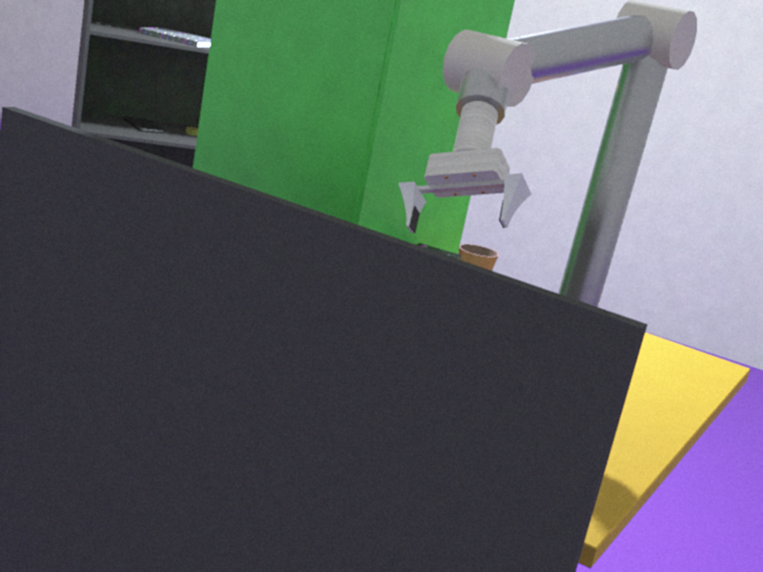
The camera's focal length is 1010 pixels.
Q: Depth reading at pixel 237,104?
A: 1.57 m
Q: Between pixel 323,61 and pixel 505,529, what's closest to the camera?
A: pixel 505,529
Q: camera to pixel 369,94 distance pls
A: 1.41 m
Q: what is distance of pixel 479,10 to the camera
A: 1.51 m
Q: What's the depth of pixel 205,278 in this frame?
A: 1.27 m
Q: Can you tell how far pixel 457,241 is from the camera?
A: 1.68 m
